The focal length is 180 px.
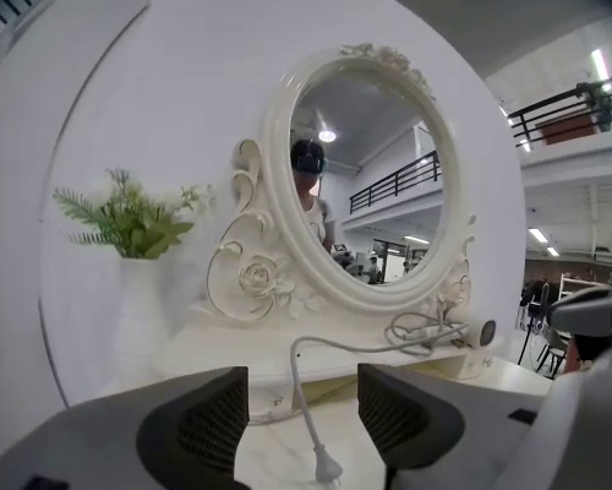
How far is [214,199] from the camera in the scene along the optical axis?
0.987 ft

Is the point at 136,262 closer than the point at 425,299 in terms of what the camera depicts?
Yes

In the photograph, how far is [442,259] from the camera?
405 mm

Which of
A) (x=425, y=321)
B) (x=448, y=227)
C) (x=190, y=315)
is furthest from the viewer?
(x=448, y=227)

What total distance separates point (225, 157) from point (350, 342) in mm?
393

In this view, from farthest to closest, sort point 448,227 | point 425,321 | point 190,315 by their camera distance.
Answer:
point 448,227 > point 425,321 > point 190,315

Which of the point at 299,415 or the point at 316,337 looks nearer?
the point at 299,415

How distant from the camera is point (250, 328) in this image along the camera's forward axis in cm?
28.9

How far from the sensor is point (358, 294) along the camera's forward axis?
0.331m

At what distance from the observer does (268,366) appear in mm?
195

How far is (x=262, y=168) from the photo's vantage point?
0.996ft

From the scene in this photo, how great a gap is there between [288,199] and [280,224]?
0.046 meters

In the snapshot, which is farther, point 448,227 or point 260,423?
point 448,227

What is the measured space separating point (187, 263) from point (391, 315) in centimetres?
40.8

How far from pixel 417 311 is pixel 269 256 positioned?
1.185 ft

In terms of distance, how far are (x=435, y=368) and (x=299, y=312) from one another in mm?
378

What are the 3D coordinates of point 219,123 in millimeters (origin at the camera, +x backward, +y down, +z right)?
(-312, -240, -163)

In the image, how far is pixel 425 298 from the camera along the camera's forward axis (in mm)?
379

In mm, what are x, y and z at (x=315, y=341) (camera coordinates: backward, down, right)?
(-278, 158, 16)

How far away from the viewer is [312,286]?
0.324m

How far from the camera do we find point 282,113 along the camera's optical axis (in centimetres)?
32.5

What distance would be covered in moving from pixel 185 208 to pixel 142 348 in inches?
8.52

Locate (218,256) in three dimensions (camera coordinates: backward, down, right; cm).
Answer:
(-28.5, 1.7, -14.3)
